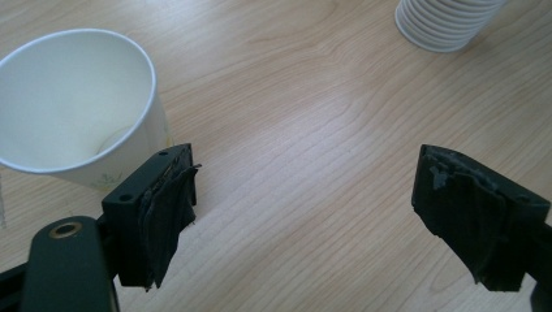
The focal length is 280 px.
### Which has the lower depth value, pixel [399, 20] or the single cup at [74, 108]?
Closer: the single cup at [74, 108]

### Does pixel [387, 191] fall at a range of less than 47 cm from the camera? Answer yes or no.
Yes

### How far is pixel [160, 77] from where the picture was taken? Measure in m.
Somewhere near 0.220 m.

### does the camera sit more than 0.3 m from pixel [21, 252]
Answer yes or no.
No

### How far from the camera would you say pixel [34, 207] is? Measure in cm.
Its depth is about 17.4 cm.

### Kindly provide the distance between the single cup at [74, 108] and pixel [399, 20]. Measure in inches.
10.4 in or so.

